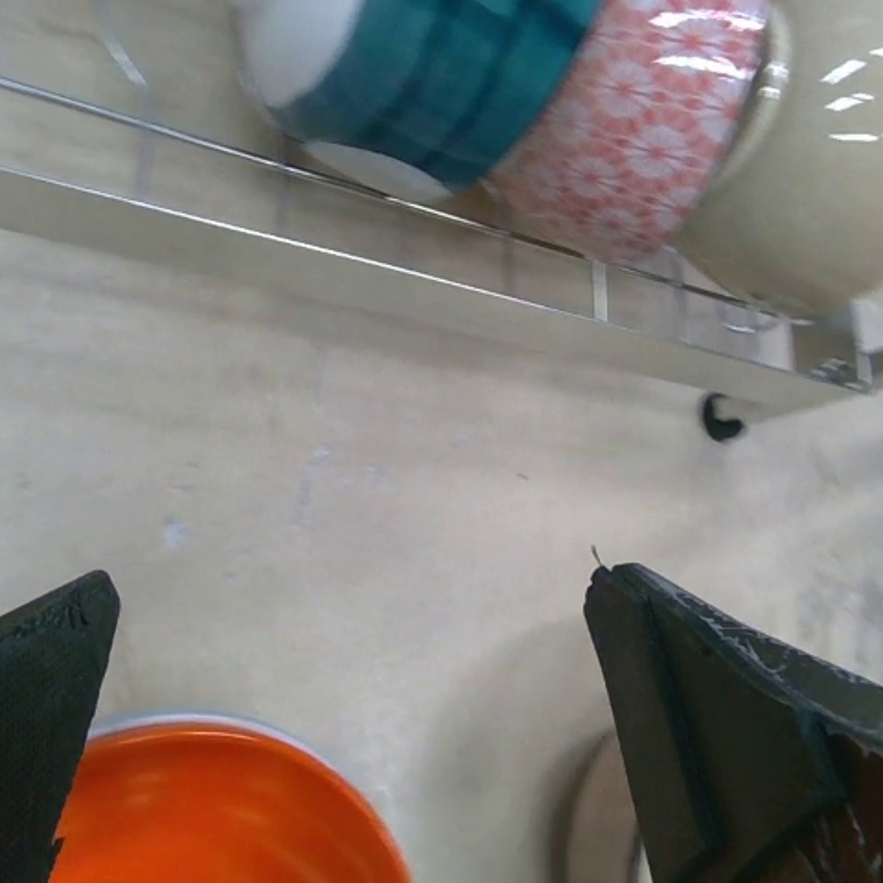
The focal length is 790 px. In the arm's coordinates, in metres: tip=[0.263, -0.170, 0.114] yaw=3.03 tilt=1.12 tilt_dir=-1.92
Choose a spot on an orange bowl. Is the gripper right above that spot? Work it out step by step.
Orange bowl: at (225, 810)
Going straight down, the gripper lands at: (225, 603)
Offset right in the image ≈ -0.011 m
Offset up in the image ≈ -0.048 m
Image right, in the arm's axes = (cos(yaw), sin(yaw)) = (cos(3.03), sin(3.03)) = (-0.994, 0.111)
Image up, in the arm's axes = (-sin(yaw), cos(yaw)) = (-0.111, -0.994)
Move = offset right × image right + offset up × image up = -0.011 × (-0.994, 0.111) + (-0.048) × (-0.111, -0.994) = (0.016, 0.046) m
New position = tip + move = (0.263, -0.170) + (0.016, 0.046) = (0.279, -0.124) m
Length of the move = √(0.016² + 0.046²) = 0.049 m
Lined up (within 0.02 m)? 0.049 ≥ 0.02, so no
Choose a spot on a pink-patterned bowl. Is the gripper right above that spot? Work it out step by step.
Pink-patterned bowl: at (648, 120)
Going straight down, the gripper lands at: (225, 603)
Offset right in the image ≈ 0.070 m
Offset up in the image ≈ 0.114 m
Image right, in the arm's axes = (cos(yaw), sin(yaw)) = (cos(3.03), sin(3.03)) = (-0.994, 0.111)
Image up, in the arm's axes = (-sin(yaw), cos(yaw)) = (-0.111, -0.994)
Move = offset right × image right + offset up × image up = 0.070 × (-0.994, 0.111) + 0.114 × (-0.111, -0.994) = (-0.082, -0.106) m
New position = tip + move = (0.263, -0.170) + (-0.082, -0.106) = (0.181, -0.276) m
Length of the move = √((-0.082)² + (-0.106)²) = 0.134 m
Lined up (within 0.02 m)? 0.134 ≥ 0.02, so no
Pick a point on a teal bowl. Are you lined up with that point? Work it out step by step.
Teal bowl: at (446, 83)
Going straight down, the gripper lands at: (225, 603)
Offset right in the image ≈ 0.014 m
Offset up in the image ≈ 0.108 m
Image right, in the arm's axes = (cos(yaw), sin(yaw)) = (cos(3.03), sin(3.03)) = (-0.994, 0.111)
Image up, in the arm's axes = (-sin(yaw), cos(yaw)) = (-0.111, -0.994)
Move = offset right × image right + offset up × image up = 0.014 × (-0.994, 0.111) + 0.108 × (-0.111, -0.994) = (-0.026, -0.106) m
New position = tip + move = (0.263, -0.170) + (-0.026, -0.106) = (0.237, -0.276) m
Length of the move = √((-0.026)² + (-0.106)²) = 0.109 m
Lined up (within 0.02 m)? 0.109 ≥ 0.02, so no
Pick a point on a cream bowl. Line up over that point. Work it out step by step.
Cream bowl: at (850, 148)
Going straight down, the gripper lands at: (225, 603)
Offset right in the image ≈ 0.143 m
Offset up in the image ≈ 0.127 m
Image right, in the arm's axes = (cos(yaw), sin(yaw)) = (cos(3.03), sin(3.03)) = (-0.994, 0.111)
Image up, in the arm's axes = (-sin(yaw), cos(yaw)) = (-0.111, -0.994)
Move = offset right × image right + offset up × image up = 0.143 × (-0.994, 0.111) + 0.127 × (-0.111, -0.994) = (-0.156, -0.110) m
New position = tip + move = (0.263, -0.170) + (-0.156, -0.110) = (0.107, -0.280) m
Length of the move = √((-0.156)² + (-0.110)²) = 0.191 m
Lined up already (within 0.02 m)? 0.191 ≥ 0.02, so no
